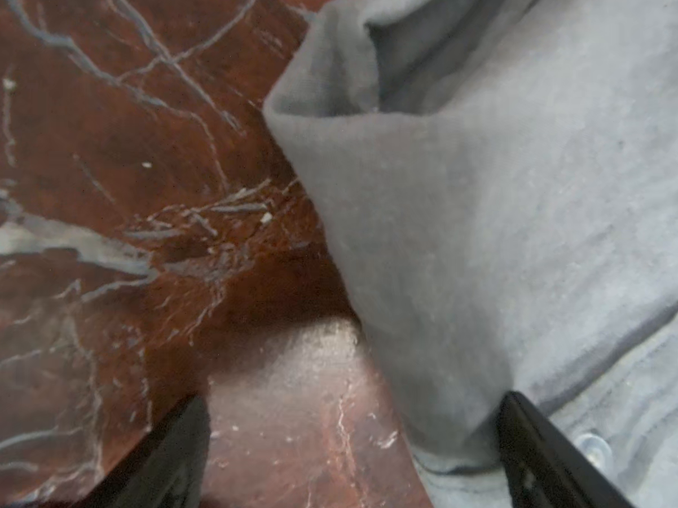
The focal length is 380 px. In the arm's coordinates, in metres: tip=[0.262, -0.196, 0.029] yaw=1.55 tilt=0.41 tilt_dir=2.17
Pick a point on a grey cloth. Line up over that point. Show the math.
Grey cloth: at (583, 128)
Spot straight below the gripper: (329, 370)
Gap right in the image: about 0.053 m
Gap up in the image: about 0.065 m
Image right, in the arm's axes = (cos(yaw), sin(yaw)) = (cos(1.55), sin(1.55)) = (0.021, 1.000)
Image up, in the arm's axes = (-sin(yaw), cos(yaw)) = (-1.000, 0.021)
Move = gap right * image right + gap up * image up = 0.053 * (0.021, 1.000) + 0.065 * (-1.000, 0.021) = (-0.064, 0.054) m
Goal = tip + move = (0.262, -0.196) + (-0.064, 0.054) = (0.198, -0.142) m
Length of the move = sqrt((-0.064)^2 + 0.054^2) = 0.084 m
Lined up already (within 0.02 m)? 0.084 >= 0.02, so no
